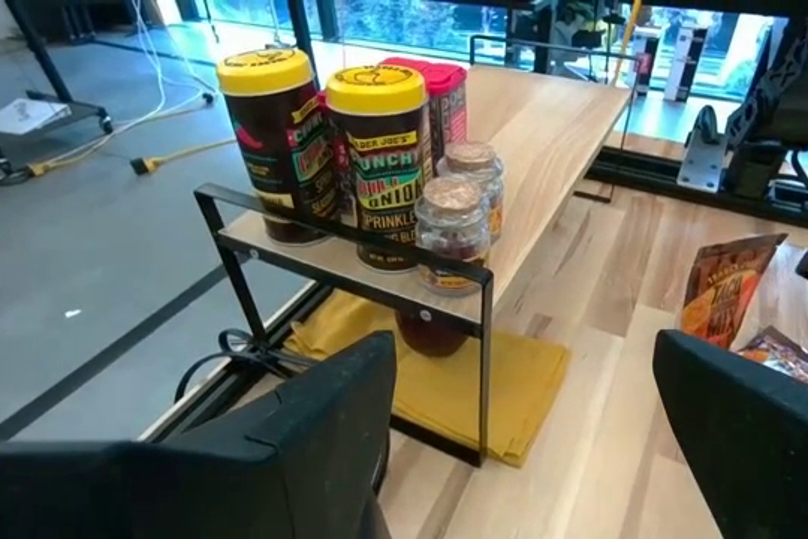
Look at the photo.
If the photo is cropped starting at the upper edge, would the orange foil packet at x=732, y=262 be removed before the cork-topped jar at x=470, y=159?
Answer: no
If this photo were rotated 90 degrees counterclockwise, would the cork-topped jar end up below or above the orange foil packet at x=732, y=262?
Answer: below
Sweeping the orange foil packet at x=732, y=262 farther from the cork-topped jar: fingers go on which side of the orange foil packet at x=732, y=262, left or right, in the camera view?
Answer: left
